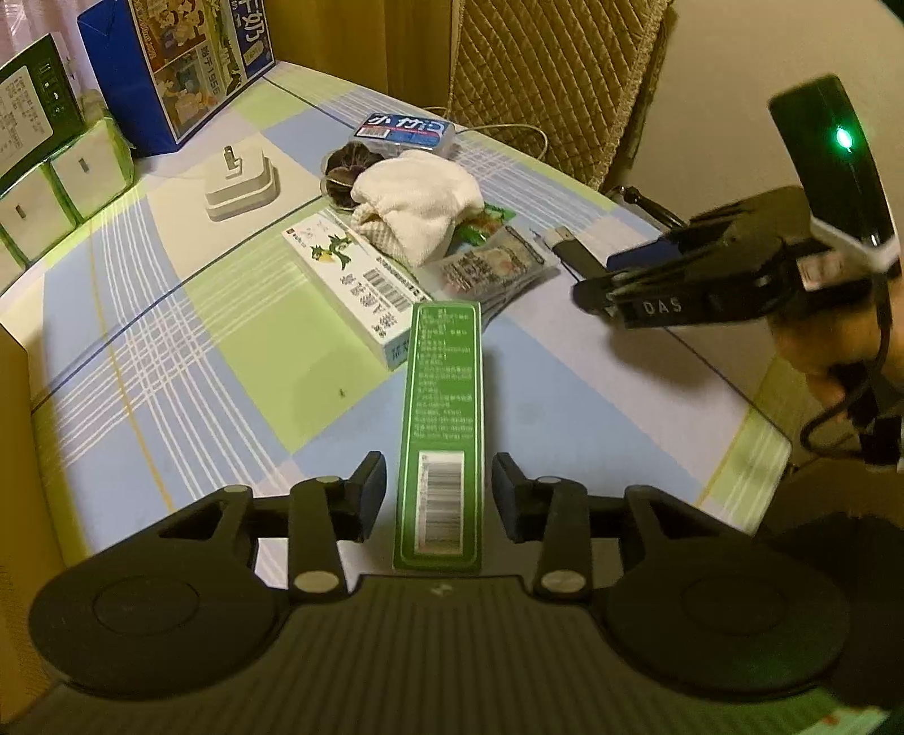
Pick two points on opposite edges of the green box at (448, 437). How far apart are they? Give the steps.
True size: about 2.9 cm
Edges: (401, 436), (484, 439)
Size in the image = sqrt((484 - 401)^2 + (439 - 436)^2) = 83 px
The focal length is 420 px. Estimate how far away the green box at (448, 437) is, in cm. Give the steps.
Distance from the camera = focal length * true size / size in the image = 420 * 2.9 / 83 = 14.7 cm
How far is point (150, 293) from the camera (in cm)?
27.1
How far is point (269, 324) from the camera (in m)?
0.255
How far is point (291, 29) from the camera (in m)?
0.536
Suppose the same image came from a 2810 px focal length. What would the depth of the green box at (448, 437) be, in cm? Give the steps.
Distance from the camera = focal length * true size / size in the image = 2810 * 2.9 / 83 = 98.2 cm
